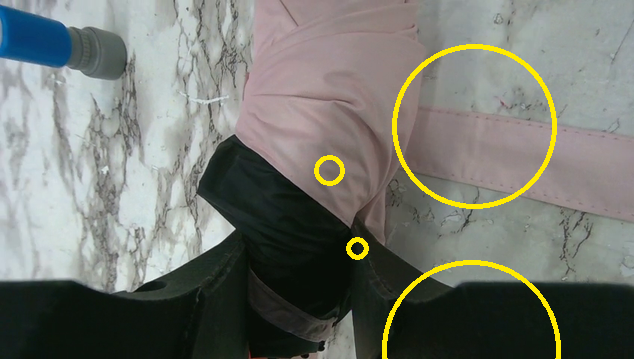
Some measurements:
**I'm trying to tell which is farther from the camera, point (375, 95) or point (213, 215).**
point (213, 215)

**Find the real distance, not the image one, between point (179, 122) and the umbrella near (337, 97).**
5.5 inches

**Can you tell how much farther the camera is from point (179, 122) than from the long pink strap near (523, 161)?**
3.1 inches

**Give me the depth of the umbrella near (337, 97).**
4.2 inches

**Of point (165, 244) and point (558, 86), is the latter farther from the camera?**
no

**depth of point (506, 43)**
5.0 inches

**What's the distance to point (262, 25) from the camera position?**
4.7 inches

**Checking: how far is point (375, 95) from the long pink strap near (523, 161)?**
2.7 inches

